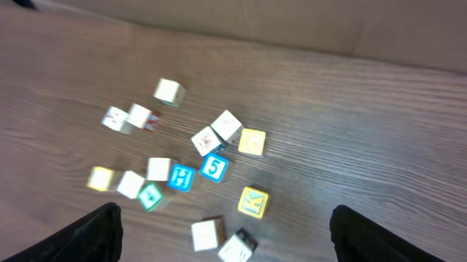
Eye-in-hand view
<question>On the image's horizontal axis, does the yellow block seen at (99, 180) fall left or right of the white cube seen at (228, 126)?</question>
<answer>left</answer>
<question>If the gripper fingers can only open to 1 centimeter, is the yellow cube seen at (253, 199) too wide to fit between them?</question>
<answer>yes</answer>
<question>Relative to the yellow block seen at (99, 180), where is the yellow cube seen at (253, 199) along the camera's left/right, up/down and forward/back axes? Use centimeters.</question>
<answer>21.6 right, then 0.8 down, then 6.2 back</answer>
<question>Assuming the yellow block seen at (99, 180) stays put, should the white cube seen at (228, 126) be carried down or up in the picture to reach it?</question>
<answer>down</answer>
